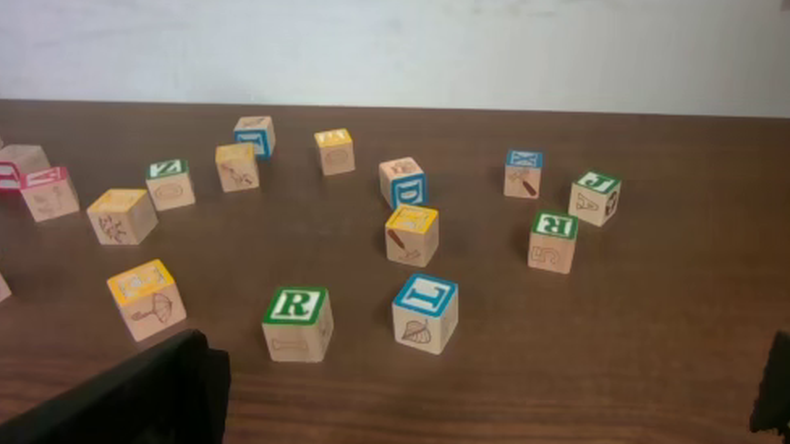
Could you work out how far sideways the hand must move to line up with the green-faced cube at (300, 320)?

left by 0.096 m

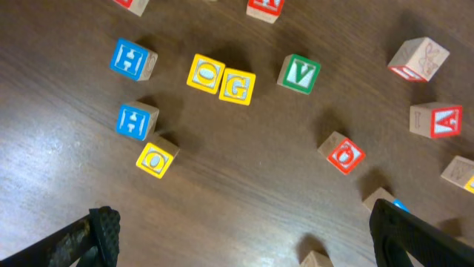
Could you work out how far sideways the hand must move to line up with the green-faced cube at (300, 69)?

right by 0.061 m

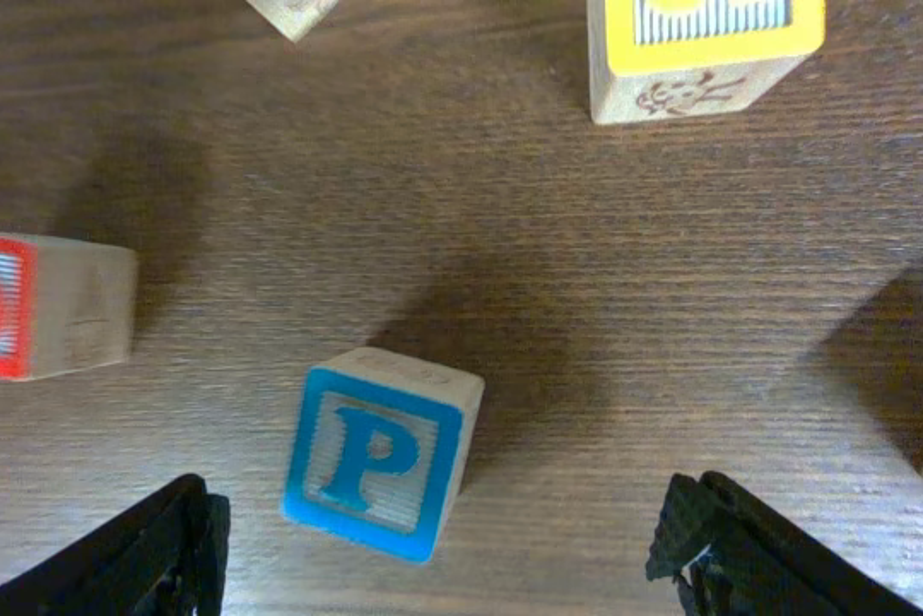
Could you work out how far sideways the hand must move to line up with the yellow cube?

right by 0.046 m

